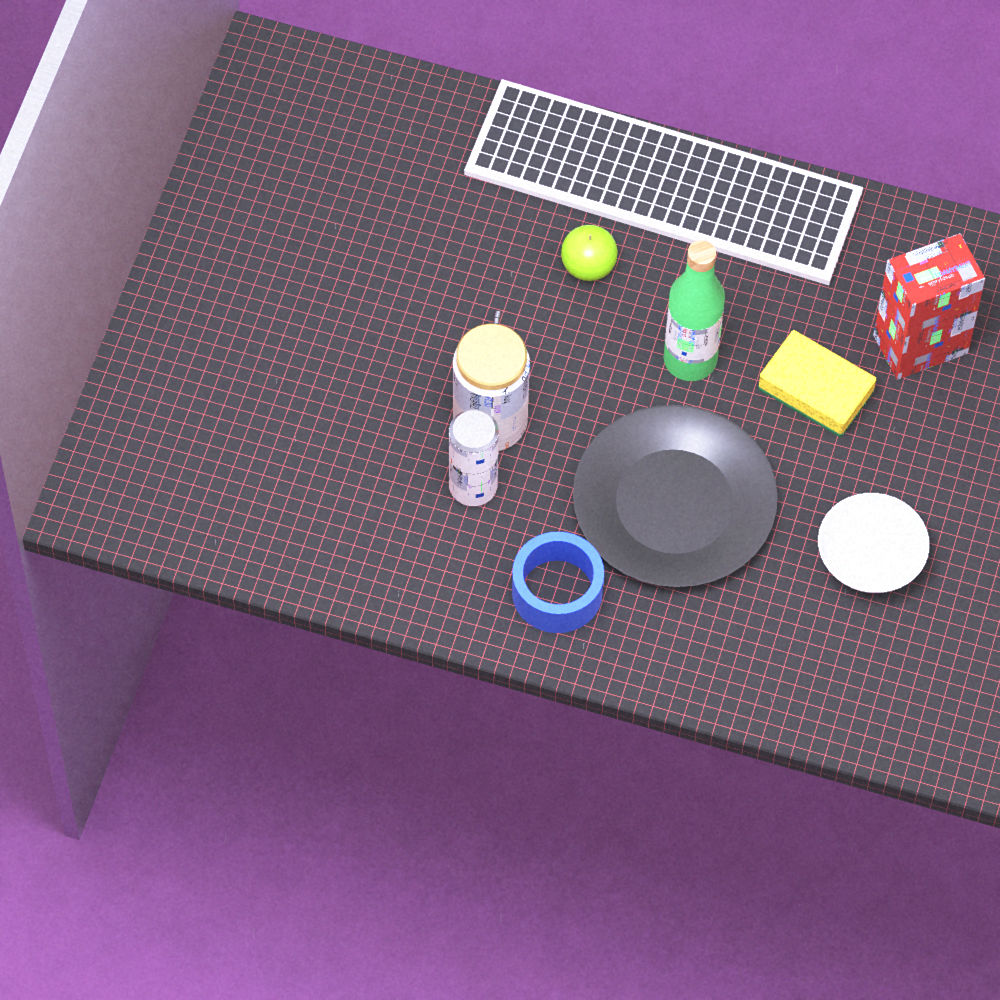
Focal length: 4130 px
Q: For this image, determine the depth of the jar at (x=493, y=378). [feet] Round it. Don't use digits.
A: Fourteen feet.
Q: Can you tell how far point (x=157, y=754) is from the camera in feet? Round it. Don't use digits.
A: Seventeen feet.
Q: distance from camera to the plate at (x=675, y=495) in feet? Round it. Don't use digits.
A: Fifteen feet.
